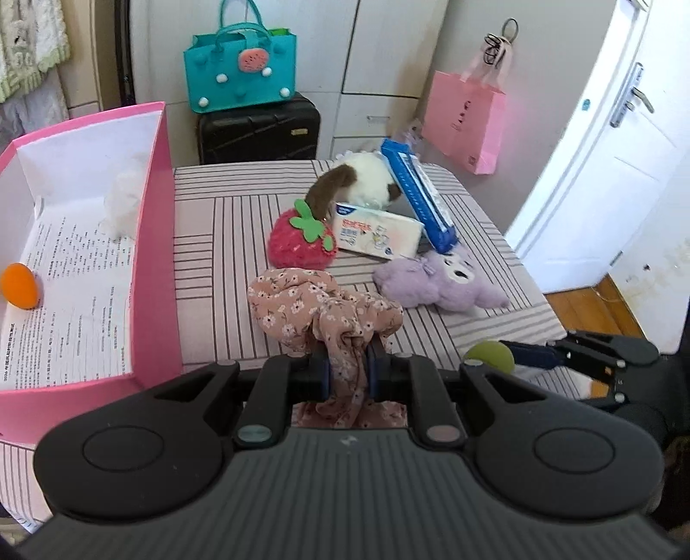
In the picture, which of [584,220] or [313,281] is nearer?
[313,281]

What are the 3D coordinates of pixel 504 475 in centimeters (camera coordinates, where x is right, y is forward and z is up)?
(2.7, 4.2, -3.7)

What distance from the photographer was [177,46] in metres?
0.677

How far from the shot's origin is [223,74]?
672mm

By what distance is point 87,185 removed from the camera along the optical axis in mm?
271

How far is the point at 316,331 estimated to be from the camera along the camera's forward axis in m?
0.139

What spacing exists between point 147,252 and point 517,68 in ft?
3.187

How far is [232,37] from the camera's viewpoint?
633mm

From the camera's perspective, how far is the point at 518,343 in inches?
8.58

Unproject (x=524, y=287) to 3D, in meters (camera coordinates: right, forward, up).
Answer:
(0.207, 0.337, -0.026)

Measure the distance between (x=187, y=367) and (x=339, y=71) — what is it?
3.466 feet

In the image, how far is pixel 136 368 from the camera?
0.105m

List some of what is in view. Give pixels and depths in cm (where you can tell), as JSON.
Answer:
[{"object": "floral cloth", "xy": [321, 318], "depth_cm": 14.0}, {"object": "pink box", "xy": [158, 241]}]

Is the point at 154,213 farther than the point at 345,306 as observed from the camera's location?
Yes

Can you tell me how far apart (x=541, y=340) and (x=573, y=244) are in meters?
0.978

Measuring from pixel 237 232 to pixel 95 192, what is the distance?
0.193 meters

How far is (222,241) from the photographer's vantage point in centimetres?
29.6

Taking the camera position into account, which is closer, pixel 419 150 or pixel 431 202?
pixel 431 202
